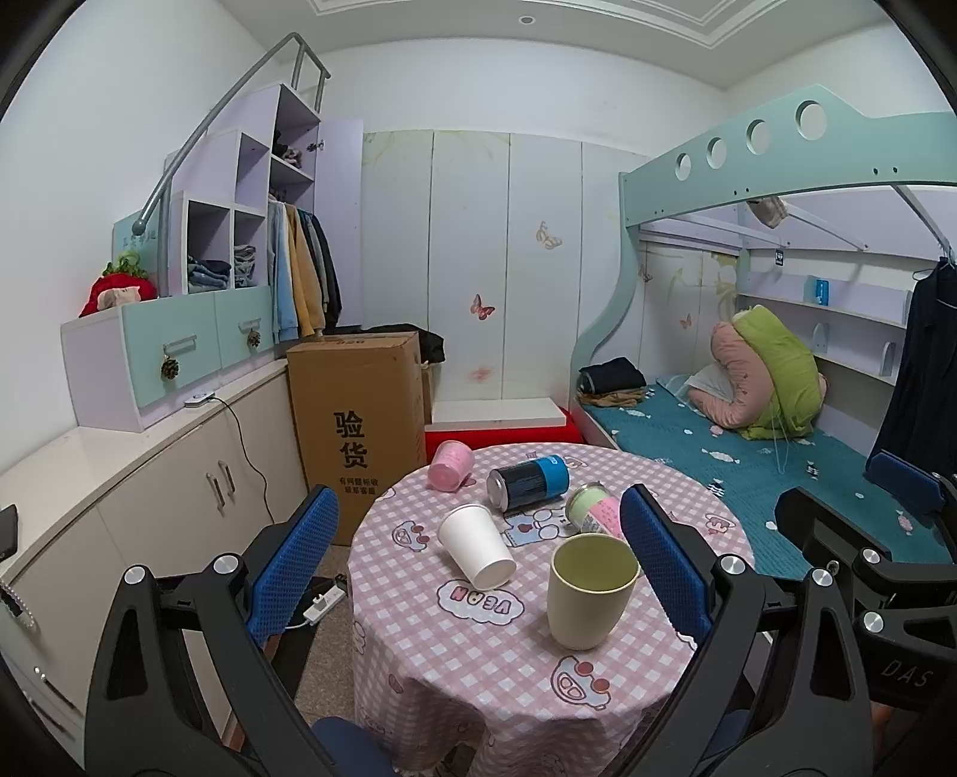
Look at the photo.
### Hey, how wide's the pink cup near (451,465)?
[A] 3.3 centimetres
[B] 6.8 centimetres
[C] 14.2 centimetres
B

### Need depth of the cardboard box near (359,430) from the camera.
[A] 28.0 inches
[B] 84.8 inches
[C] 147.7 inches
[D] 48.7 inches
D

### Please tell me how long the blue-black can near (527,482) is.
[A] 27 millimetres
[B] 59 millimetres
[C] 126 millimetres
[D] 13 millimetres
C

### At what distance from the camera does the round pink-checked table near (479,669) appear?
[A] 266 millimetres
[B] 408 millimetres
A

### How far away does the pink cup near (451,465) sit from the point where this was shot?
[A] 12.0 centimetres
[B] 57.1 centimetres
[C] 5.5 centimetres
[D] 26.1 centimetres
B

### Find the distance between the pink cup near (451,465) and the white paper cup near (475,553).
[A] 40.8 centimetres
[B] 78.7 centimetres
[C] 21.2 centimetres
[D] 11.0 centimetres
C

